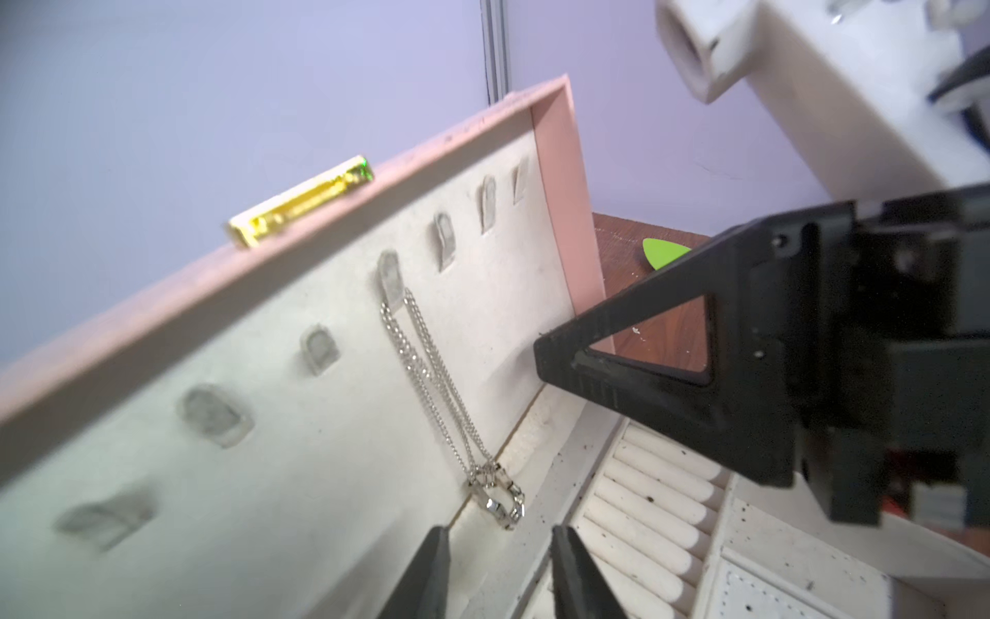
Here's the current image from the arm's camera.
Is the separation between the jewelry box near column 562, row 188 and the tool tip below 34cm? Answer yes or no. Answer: Yes.
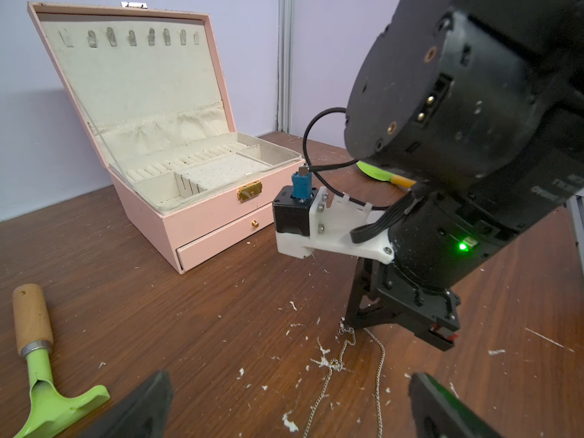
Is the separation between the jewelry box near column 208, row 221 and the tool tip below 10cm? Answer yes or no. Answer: No.
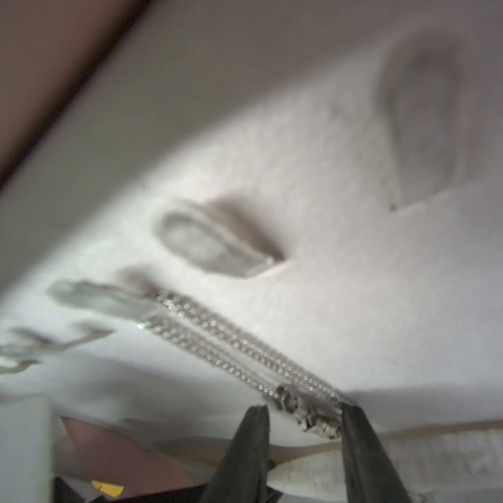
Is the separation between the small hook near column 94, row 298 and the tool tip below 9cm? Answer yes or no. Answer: Yes.
